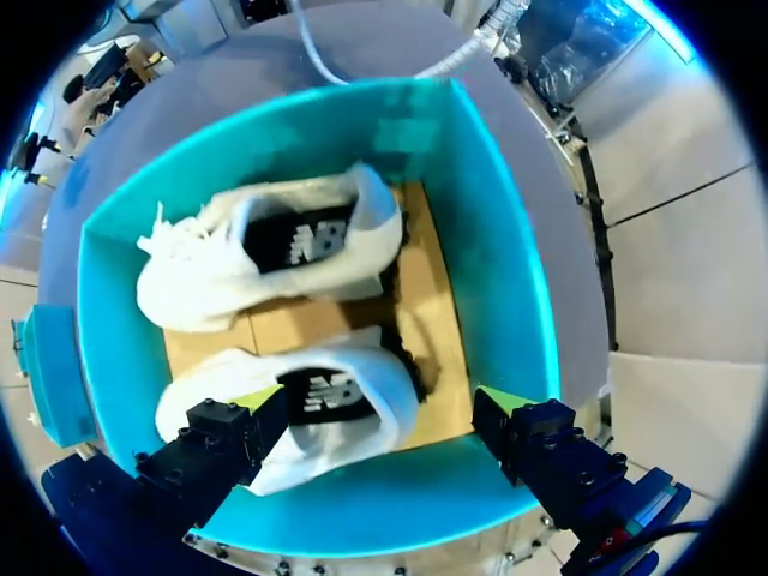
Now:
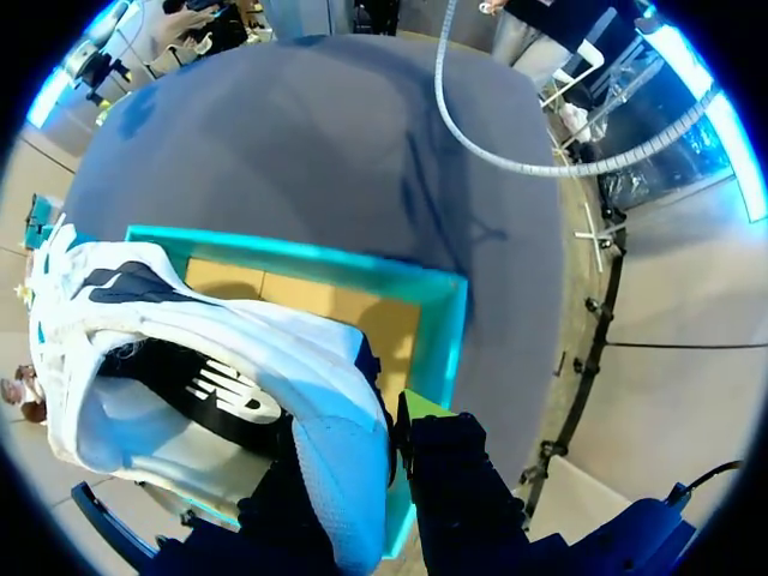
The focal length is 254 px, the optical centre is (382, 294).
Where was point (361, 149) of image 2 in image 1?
[299, 87]
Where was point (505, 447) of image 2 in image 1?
[581, 315]
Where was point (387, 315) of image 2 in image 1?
hidden
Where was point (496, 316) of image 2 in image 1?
hidden
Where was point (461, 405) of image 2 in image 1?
hidden
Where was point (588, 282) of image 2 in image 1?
[565, 178]
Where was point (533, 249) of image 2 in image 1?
[502, 112]
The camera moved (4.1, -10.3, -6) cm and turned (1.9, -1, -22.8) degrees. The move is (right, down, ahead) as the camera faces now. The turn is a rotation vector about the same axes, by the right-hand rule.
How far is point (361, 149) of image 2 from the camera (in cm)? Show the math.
Same point in image 1: (299, 87)
Lens distortion: too large to triangulate
Depth ≈ 34.6 cm
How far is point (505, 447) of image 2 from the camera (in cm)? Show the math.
Same point in image 1: (581, 315)
Lens distortion: too large to triangulate
Depth ≈ 31.2 cm
